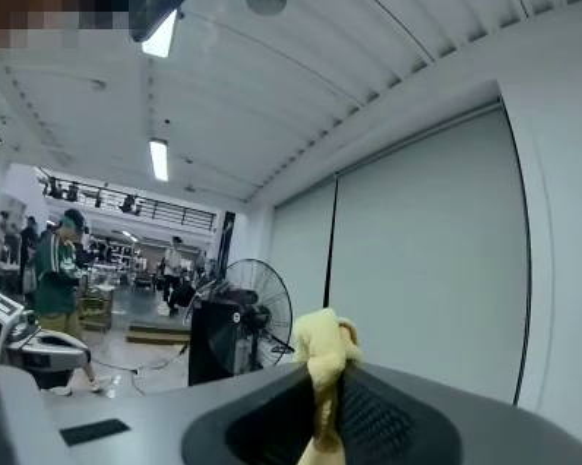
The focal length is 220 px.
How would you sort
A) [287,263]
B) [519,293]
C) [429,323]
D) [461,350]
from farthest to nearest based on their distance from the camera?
[287,263] > [429,323] > [461,350] > [519,293]

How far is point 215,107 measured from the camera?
7.084ft

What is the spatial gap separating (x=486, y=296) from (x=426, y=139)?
1261 mm

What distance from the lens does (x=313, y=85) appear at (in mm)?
1762

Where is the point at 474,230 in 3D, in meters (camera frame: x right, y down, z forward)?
(1.069, -0.033, 1.027)

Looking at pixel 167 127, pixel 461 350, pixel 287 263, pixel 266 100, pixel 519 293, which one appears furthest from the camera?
pixel 287 263

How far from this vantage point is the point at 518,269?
752mm

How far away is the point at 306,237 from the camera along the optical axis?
2888mm

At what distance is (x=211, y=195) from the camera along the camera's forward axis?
4.108 metres

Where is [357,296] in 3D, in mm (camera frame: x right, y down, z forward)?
(573, 557, 1813)

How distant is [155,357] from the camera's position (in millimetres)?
2658

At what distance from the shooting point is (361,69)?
59.09 inches

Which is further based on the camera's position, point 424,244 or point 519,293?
point 424,244

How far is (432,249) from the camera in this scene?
1.272 meters

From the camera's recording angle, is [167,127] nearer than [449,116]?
No

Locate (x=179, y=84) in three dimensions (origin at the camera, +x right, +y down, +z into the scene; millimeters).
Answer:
(-1095, -1397, 1852)

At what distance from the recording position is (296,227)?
321.3 cm

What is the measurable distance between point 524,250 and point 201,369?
228.7 centimetres

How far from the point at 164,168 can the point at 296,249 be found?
213.8cm

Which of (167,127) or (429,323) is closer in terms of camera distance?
(429,323)

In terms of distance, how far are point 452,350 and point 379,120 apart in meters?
1.825

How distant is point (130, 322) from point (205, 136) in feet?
10.703

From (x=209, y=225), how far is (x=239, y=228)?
849 millimetres
